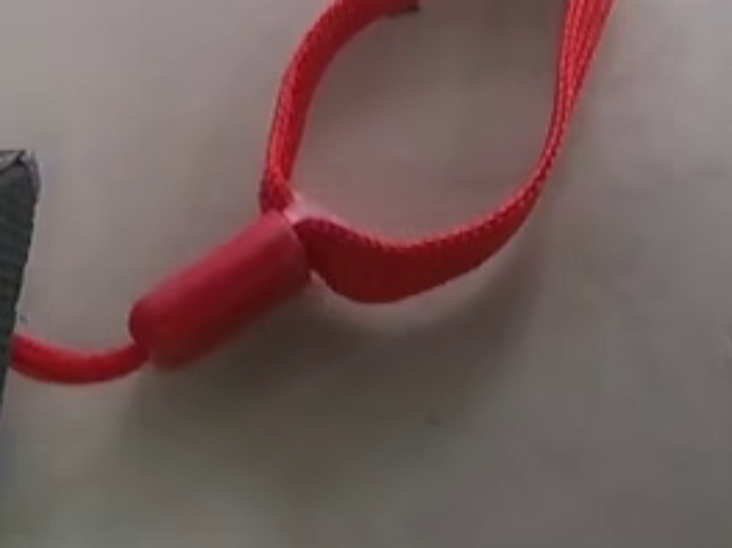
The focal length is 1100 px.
Compute the depth of the red keychain at [443, 118] in camera coordinates. 11.2 cm
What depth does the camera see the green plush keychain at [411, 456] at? I can't spot any green plush keychain.
Guess how far the point at [413, 223] is from the lens. 10.7 cm
